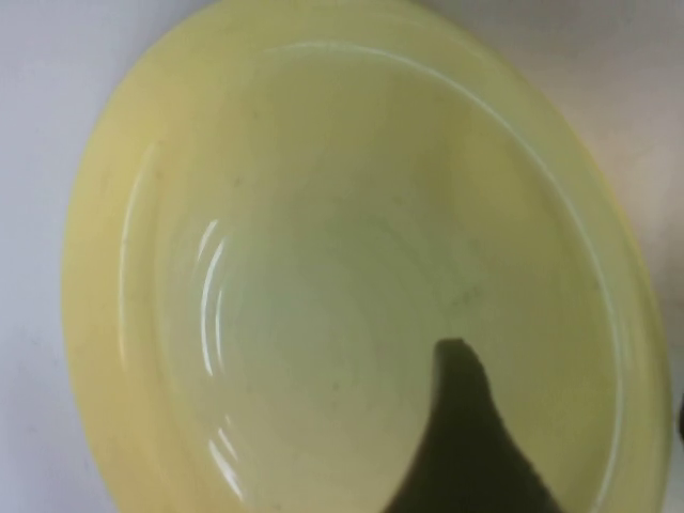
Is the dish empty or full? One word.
Empty

Determine whether the plate at (321, 267) is positioned farther from the camera than point (124, 55). (yes/no)
no

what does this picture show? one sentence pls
A close-up from above of a shiny yellow-green dish on a light surface, with a dark gripper finger in front of it.

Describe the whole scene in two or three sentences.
A glossy yellow-green plate fills most of the view, resting on a pale, greyish-white surface. A dark, blurry gripper finger reaches in over it from the bottom, and light reflects off the rim and the inside.

